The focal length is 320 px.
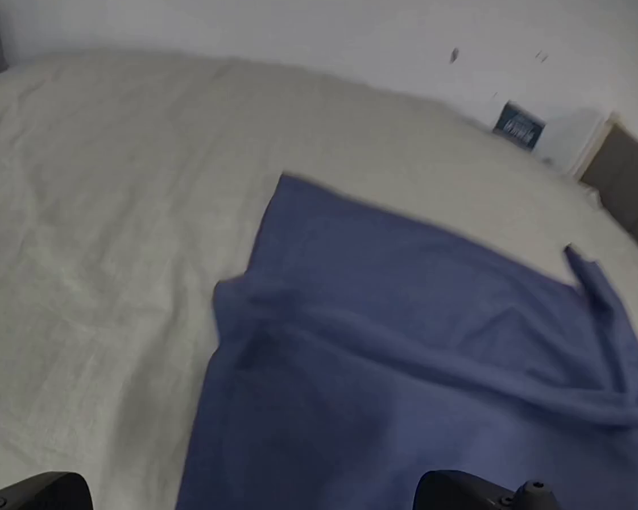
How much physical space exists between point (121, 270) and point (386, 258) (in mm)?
224

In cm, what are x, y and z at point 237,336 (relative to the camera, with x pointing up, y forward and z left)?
(-5.2, 19.8, 5.2)

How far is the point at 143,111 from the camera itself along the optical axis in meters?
0.40

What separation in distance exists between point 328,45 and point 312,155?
0.68m

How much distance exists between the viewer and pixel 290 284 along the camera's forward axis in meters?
0.24

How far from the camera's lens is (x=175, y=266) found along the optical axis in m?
0.22

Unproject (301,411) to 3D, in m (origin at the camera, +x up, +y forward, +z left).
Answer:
(-0.093, 0.177, 0.008)

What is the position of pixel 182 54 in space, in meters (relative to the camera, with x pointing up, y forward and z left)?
(0.567, 0.732, 0.331)

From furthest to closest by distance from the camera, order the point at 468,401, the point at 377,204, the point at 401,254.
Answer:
1. the point at 377,204
2. the point at 401,254
3. the point at 468,401

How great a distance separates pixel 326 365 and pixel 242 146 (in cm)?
28.0

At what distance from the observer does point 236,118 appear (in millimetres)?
431

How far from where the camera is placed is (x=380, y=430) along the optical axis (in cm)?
18.3

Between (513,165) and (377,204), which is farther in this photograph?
(513,165)

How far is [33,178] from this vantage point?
0.26m

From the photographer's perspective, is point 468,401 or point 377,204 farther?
point 377,204

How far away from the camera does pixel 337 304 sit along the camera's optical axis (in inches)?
9.51

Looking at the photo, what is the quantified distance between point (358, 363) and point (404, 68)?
3.166 ft

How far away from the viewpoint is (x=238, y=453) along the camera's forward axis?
149 mm

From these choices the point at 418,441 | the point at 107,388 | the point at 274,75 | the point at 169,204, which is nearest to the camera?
the point at 107,388

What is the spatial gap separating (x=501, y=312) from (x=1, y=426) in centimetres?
42.1

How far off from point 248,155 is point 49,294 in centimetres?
25.6

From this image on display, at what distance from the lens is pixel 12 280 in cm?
17.3

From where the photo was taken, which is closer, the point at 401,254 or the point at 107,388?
the point at 107,388
